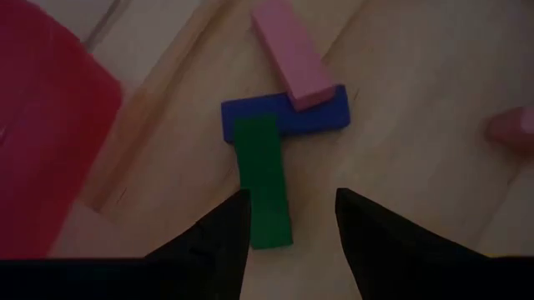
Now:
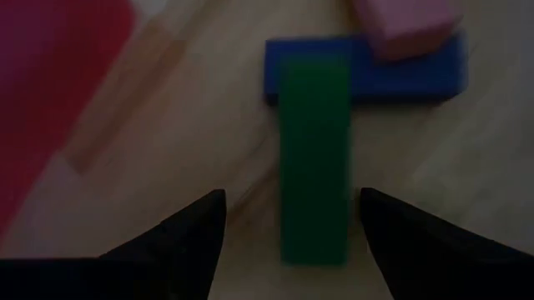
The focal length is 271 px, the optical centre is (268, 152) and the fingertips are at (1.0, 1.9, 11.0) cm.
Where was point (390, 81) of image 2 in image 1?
[304, 122]
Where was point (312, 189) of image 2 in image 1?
[263, 199]
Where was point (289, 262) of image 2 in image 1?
[257, 247]
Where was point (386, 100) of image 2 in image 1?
[304, 133]
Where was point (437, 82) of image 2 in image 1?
[333, 120]
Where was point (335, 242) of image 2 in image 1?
[281, 231]
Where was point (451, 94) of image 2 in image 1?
[344, 125]
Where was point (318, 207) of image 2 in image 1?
[268, 209]
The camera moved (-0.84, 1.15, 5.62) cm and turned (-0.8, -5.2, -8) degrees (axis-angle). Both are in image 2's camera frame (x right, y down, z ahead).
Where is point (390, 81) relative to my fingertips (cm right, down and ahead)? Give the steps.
Same point in image 1: (304, 122)
Lens distortion: small
Without the rotation = (304, 122) rotated by (0.8, 5.2, 8) degrees = (334, 125)
Parallax in x = 334 - 390 = -56 px
Pixels from centre = 334 - 268 = 66 px
Depth = (focal length × move right - pixels from centre × move ahead) / parallax = (271 × (-0.84) - 66 × 5.62) / (-56) = (-227.64 - 370.92) / (-56) = -598.56 / (-56) = 10.7 cm
Right of the camera = (x - centre x) × depth / focal length = (390 - 268) × 10.7 / 271 = 4.8 cm
Down from the camera = (y - centre y) × depth / focal length = (81 - 152) × 10.7 / 271 = -2.8 cm
From the fingertips = (right, down, depth) - fingertips = (4.8, -2.8, 10.7) - (1.0, 1.9, 11.0) = (3.8, -4.7, -0.3) cm
Between the fingers? no
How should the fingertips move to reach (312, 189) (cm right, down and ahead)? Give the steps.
Same point in image 1: (263, 199)
Lens distortion: small
Without the rotation = (263, 199) rotated by (0.8, 5.2, 8) degrees = (281, 196)
Parallax in x = 281 - 312 = -31 px
Pixels from centre = 281 - 268 = 13 px
Depth = (focal length × move right - pixels from centre × move ahead) / parallax = (271 × (-0.84) - 13 × 5.62) / (-31) = (-227.64 - 73.06) / (-31) = -300.7 / (-31) = 9.7 cm
Right of the camera = (x - centre x) × depth / focal length = (312 - 268) × 9.7 / 271 = 1.6 cm
Down from the camera = (y - centre y) × depth / focal length = (189 - 152) × 9.7 / 271 = 1.3 cm
From the fingertips = (right, down, depth) - fingertips = (1.6, 1.3, 9.7) - (1.0, 1.9, 11.0) = (0.6, -0.6, -1.3) cm
Between the fingers? yes
